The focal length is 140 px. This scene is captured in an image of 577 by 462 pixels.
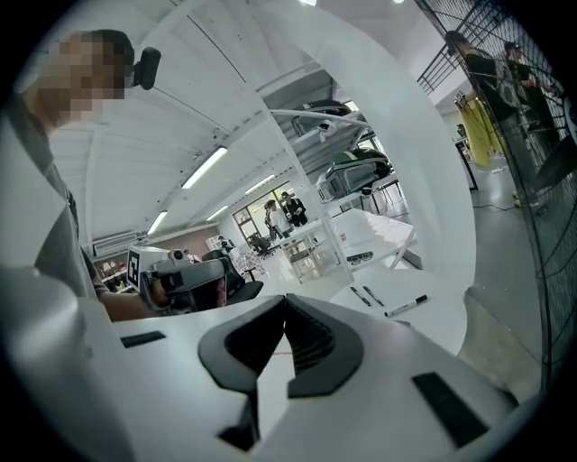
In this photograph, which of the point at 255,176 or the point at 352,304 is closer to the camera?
the point at 352,304

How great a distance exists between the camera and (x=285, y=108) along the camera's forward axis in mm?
894

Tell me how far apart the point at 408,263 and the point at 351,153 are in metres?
1.265

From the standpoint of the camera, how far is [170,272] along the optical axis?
128 millimetres

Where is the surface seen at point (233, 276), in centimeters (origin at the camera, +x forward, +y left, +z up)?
(183.4, 81.4, -70.6)

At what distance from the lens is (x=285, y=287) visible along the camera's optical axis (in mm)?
2333

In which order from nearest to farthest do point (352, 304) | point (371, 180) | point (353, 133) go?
1. point (352, 304)
2. point (371, 180)
3. point (353, 133)

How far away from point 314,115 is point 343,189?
45.5 centimetres

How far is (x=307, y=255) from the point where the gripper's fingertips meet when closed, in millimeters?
2098

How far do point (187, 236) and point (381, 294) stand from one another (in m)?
5.510

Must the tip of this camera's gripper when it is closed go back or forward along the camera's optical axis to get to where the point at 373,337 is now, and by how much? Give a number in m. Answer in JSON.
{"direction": "back", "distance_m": 0.058}

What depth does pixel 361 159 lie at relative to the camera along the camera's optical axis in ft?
2.162

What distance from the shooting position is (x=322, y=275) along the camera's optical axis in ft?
7.016

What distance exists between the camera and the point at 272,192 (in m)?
4.375

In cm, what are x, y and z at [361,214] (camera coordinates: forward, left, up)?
(180.8, -104.7, 19.8)

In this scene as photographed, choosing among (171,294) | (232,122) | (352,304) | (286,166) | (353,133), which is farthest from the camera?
(286,166)

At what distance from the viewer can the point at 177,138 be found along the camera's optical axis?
1.510 meters

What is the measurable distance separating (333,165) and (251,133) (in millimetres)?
2194

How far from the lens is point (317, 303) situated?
0.088 meters

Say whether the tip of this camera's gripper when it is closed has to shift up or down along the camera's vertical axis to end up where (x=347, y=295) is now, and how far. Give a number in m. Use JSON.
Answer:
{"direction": "down", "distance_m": 0.237}

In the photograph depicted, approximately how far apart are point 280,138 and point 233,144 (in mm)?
2084

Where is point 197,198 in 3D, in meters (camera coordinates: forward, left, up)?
(3.679, 2.801, 0.896)

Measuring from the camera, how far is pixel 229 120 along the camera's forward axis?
180.6cm

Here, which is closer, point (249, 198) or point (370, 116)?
point (370, 116)

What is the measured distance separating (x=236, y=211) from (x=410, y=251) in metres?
4.658

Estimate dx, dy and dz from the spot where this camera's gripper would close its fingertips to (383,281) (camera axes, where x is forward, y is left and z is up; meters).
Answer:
(0.370, -0.399, -0.167)

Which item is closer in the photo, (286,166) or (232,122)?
(232,122)
